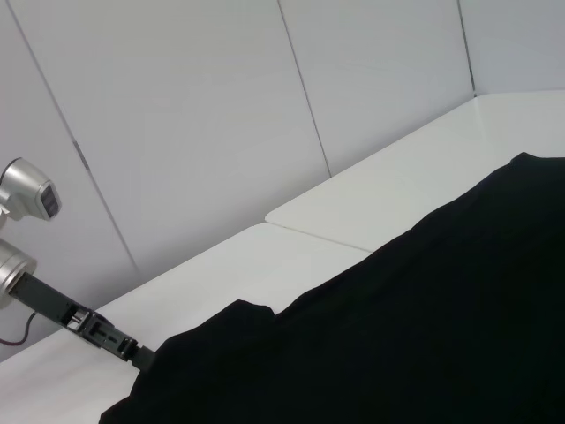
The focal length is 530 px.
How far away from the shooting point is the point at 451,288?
1.727 feet

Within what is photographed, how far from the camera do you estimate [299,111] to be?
0.936 metres

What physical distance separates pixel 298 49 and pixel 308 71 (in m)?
0.042

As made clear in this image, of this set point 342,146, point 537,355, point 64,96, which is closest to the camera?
point 537,355

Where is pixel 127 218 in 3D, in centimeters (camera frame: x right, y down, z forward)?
(-24.8, 0.8, 83.0)

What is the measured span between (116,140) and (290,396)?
1.645ft

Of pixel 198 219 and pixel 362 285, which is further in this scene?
pixel 198 219

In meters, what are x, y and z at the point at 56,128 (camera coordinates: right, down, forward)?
(-0.325, -0.119, 0.757)

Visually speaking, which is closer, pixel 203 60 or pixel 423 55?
pixel 203 60

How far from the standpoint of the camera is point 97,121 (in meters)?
0.782

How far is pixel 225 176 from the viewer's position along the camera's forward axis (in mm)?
894

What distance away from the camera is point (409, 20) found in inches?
39.51

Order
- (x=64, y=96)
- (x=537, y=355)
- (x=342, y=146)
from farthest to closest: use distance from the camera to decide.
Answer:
(x=342, y=146), (x=64, y=96), (x=537, y=355)

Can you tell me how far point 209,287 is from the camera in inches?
28.07

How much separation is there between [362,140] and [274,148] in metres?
0.188

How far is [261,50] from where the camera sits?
2.880 feet

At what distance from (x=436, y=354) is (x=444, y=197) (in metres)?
0.326

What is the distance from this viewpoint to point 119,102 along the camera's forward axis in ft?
2.595

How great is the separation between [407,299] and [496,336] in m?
0.106

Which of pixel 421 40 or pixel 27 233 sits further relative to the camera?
pixel 421 40

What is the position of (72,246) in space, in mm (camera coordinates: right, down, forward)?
(-318, 48, 797)

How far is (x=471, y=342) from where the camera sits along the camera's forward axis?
44.8 cm

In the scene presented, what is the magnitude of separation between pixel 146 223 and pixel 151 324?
8.66 inches
